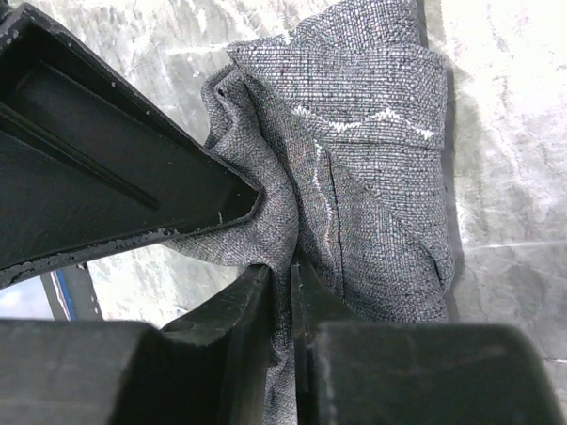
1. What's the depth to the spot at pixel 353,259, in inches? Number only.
4.9
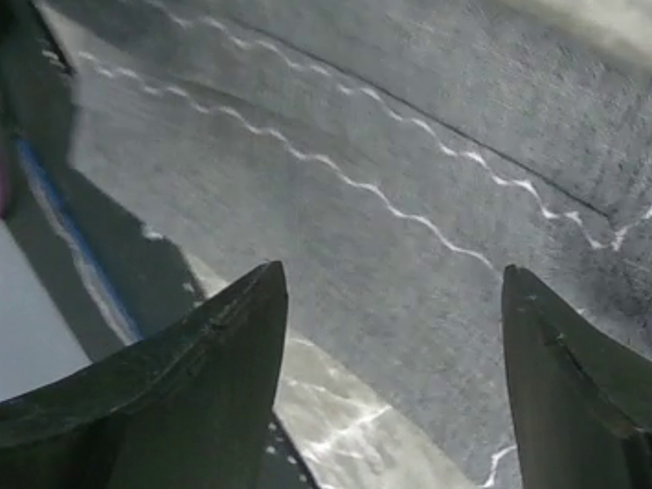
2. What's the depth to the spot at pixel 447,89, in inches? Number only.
8.4
